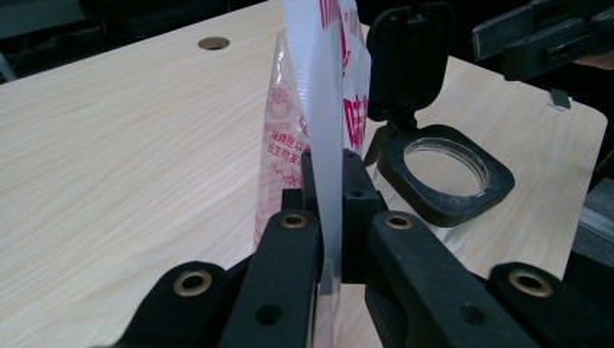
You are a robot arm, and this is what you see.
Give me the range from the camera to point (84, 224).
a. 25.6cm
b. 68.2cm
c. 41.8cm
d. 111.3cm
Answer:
a.
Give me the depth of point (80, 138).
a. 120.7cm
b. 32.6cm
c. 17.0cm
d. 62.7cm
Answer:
b.
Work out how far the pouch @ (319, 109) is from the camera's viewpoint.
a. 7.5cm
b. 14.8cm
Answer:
a.
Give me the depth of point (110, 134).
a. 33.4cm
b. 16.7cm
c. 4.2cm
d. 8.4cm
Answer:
a.
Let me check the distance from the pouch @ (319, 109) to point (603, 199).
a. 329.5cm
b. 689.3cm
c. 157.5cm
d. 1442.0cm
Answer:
c.
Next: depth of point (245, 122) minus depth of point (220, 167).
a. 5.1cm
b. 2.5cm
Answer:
a.
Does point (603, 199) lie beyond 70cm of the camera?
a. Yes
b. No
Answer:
a.
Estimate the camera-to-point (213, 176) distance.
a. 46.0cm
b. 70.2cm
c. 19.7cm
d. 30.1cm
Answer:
d.
